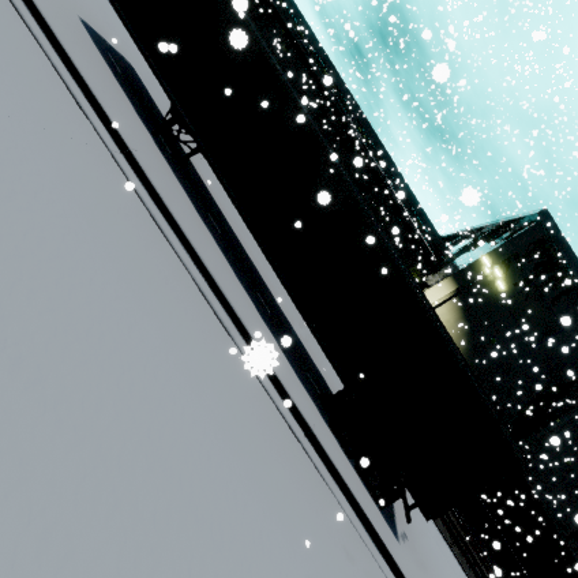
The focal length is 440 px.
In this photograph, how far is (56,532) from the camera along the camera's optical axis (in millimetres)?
3472

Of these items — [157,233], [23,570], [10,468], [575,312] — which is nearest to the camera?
[23,570]

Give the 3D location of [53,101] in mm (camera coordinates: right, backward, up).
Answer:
(-3966, -7799, 3232)

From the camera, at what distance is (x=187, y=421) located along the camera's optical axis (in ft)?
19.3

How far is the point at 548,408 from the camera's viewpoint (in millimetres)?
28684

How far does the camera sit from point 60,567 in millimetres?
3359

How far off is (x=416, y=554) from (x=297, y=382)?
228 inches

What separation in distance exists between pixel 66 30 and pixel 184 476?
973cm

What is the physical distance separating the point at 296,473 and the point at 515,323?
26262 mm

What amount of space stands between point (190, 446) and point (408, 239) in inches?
1425

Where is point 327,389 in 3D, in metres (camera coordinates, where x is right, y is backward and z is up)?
(1.23, -13.18, -2.97)

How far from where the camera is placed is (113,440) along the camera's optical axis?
450 centimetres

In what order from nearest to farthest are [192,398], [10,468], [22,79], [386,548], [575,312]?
[10,468] → [192,398] → [22,79] → [386,548] → [575,312]

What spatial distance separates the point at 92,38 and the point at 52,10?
1.72 meters

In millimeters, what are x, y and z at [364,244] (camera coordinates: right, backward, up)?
(1901, -10523, 1109)

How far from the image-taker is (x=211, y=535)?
5.01 m

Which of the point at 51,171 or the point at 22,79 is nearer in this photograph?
the point at 51,171

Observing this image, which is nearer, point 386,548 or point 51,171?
point 51,171

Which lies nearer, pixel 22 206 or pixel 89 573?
pixel 89 573

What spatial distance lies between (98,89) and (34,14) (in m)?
1.67

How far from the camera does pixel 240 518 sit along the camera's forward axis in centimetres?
569

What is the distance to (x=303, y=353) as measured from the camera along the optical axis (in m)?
12.9

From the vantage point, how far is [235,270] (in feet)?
36.8
